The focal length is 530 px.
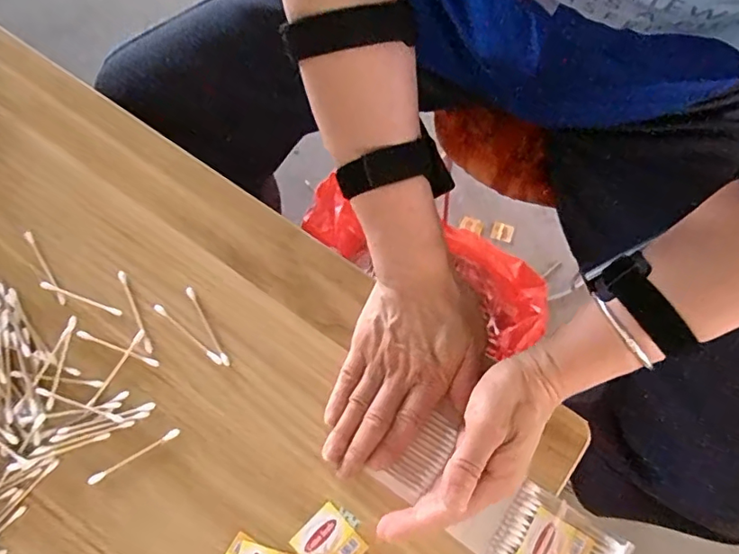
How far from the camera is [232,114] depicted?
0.611m

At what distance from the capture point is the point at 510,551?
1.228 ft

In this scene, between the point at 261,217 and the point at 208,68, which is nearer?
the point at 261,217

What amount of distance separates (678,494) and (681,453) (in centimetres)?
3.6

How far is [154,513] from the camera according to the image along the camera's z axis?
0.422 metres

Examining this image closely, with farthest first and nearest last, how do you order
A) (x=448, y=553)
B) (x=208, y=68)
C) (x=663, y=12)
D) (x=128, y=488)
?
(x=208, y=68) → (x=128, y=488) → (x=448, y=553) → (x=663, y=12)

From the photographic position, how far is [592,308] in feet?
1.128

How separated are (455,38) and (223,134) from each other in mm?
296

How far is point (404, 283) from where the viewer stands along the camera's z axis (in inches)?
15.10

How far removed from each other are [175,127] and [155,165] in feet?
0.365

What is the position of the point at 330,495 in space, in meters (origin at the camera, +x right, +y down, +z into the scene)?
(-0.028, 0.166, 0.408)

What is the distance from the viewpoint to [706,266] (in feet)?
0.976

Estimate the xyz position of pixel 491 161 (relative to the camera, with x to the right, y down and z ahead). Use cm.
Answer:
(12.9, -12.1, 54.9)

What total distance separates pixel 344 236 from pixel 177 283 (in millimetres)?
459

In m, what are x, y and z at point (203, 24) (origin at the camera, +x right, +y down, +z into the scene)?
(-0.168, -0.258, 0.562)

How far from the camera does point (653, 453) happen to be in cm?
49.3

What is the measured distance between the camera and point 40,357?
46.7 centimetres

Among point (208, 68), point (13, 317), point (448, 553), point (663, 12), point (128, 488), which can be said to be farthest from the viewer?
point (208, 68)

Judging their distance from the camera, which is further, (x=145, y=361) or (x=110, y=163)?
(x=110, y=163)

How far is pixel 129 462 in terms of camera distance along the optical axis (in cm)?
43.6

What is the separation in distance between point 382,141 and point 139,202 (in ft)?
0.850

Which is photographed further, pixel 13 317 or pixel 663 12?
pixel 13 317

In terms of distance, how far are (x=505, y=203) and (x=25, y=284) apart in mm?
812
